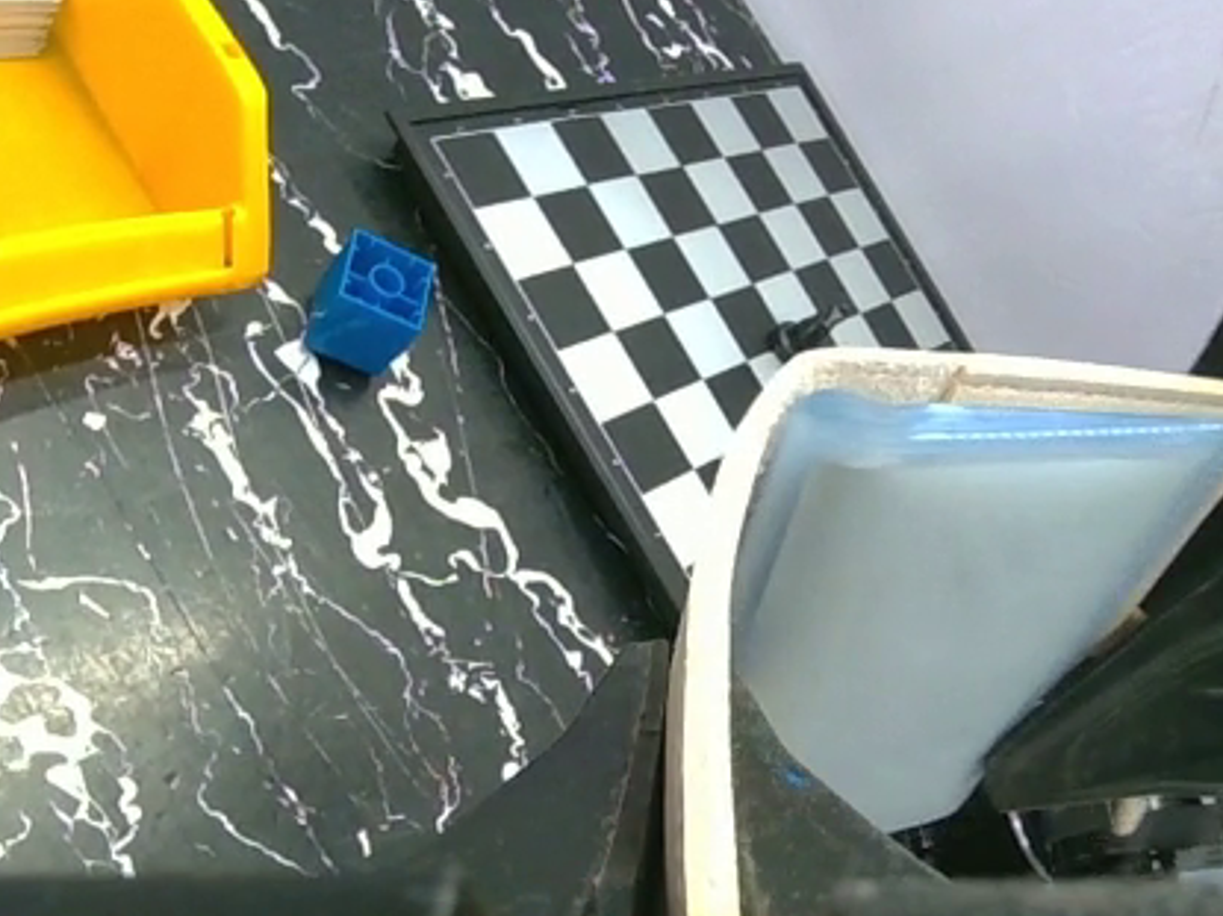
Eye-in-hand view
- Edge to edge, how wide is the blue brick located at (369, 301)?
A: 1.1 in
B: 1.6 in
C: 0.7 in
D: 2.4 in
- B
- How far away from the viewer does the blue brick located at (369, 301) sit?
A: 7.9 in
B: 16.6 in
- B
